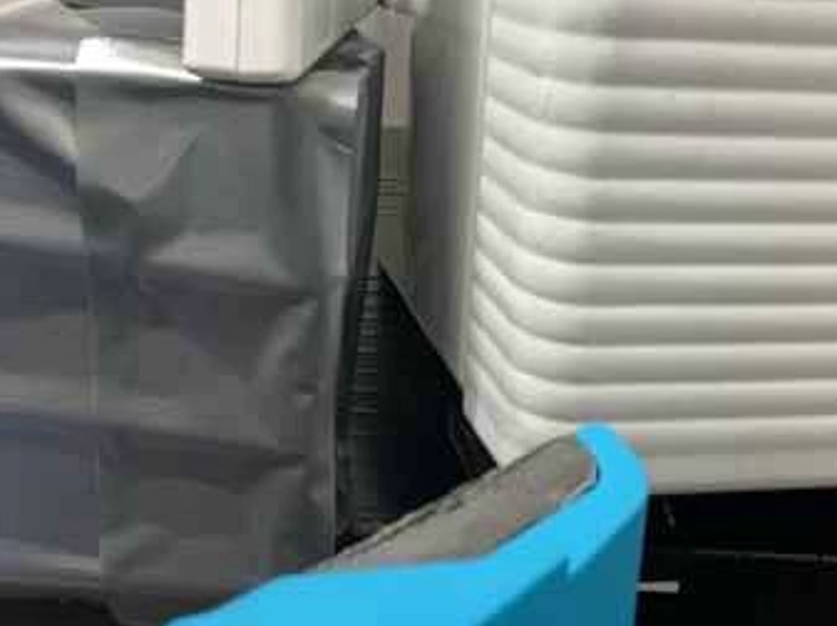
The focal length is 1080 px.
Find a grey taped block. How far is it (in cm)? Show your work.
Location: (108, 341)
Edge pixels: (100, 602), (139, 0)
Size in pixels = √((139 - 100)² + (602 - 0)²) = 603 px
True size ≈ 12.8 cm
Depth = focal length × true size / size in pixels = 1080 × 12.8 / 603 = 22.9 cm
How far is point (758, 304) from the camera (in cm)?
19.3
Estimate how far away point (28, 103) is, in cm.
19.4
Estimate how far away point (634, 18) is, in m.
0.175
